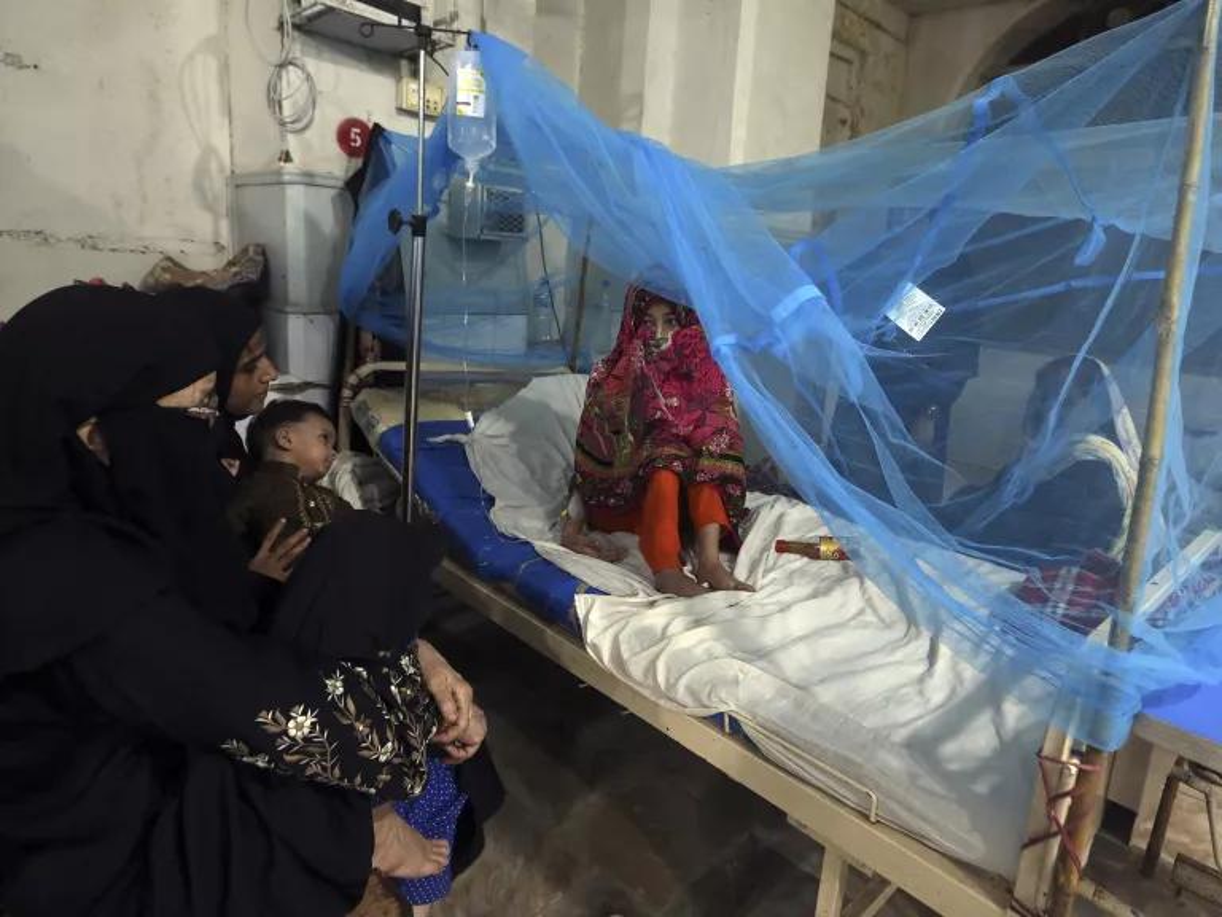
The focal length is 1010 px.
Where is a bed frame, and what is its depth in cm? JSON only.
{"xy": [785, 790], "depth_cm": 160.8}
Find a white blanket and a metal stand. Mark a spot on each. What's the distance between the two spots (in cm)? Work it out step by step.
White blanket: at (788, 655), depth ≈ 174.7 cm
Metal stand: at (414, 295), depth ≈ 229.5 cm
Difference in the image plane ≈ 103.7 cm
Depth difference = 229.5 - 174.7 = 54.8 cm
Straight-line distance = √(difference in the image plane² + depth difference²) = √(103.7² + 54.8²) = 117.3 cm
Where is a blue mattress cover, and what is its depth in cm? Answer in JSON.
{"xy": [478, 526], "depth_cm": 235.9}
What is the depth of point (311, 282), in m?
3.258
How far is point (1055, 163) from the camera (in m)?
1.605
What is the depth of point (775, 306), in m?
1.640
